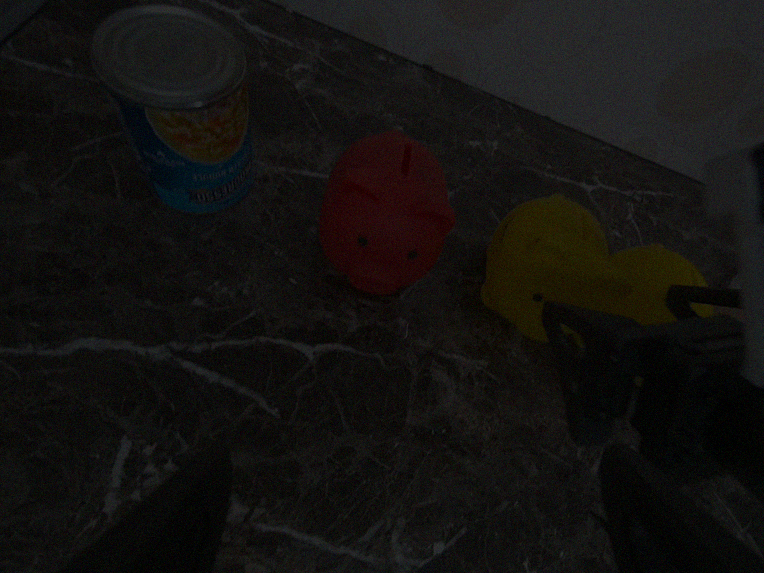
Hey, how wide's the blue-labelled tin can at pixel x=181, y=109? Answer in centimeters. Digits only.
8.5
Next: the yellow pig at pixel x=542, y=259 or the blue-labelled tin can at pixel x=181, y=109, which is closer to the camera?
blue-labelled tin can
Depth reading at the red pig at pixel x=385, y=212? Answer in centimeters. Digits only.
25.0
